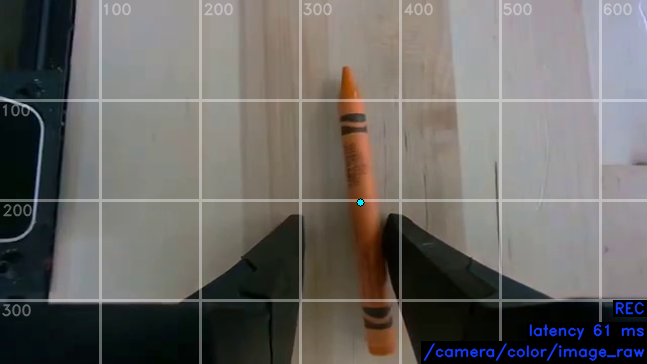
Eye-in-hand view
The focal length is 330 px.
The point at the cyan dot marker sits 9 centimeters from the camera.
